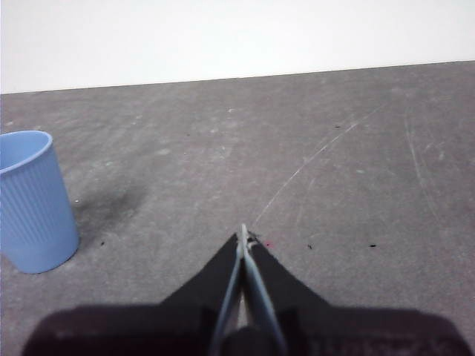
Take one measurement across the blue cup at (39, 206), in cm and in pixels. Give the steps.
Real size ~ 12.2 cm
Endpoints: (39, 131), (39, 272)
Apparent size = 272 - 131 = 141 px
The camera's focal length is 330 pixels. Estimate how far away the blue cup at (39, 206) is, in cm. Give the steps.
Distance from the camera = focal length * real size / apparent size = 330 * 12.2 / 141 = 28.6 cm
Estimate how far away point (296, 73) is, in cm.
71.9
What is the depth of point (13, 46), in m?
0.732
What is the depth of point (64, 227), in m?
0.294
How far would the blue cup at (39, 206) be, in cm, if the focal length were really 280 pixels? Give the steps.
Distance from the camera = focal length * real size / apparent size = 280 * 12.2 / 141 = 24.2 cm
